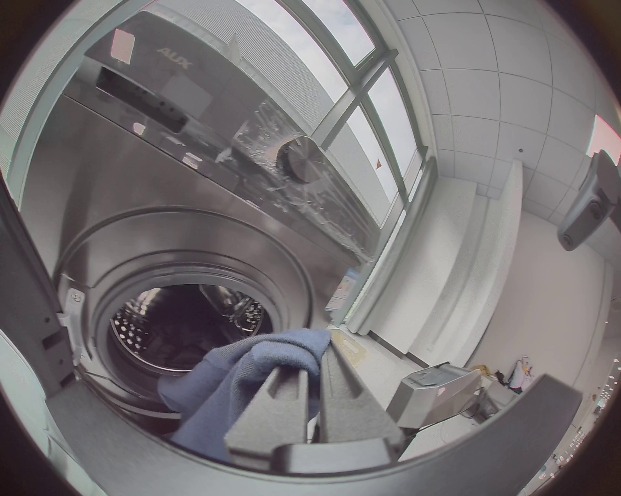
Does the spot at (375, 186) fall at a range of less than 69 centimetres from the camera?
No
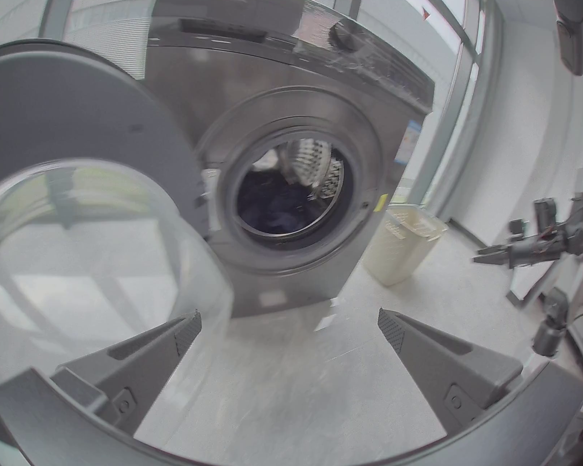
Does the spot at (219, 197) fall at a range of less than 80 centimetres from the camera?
Yes
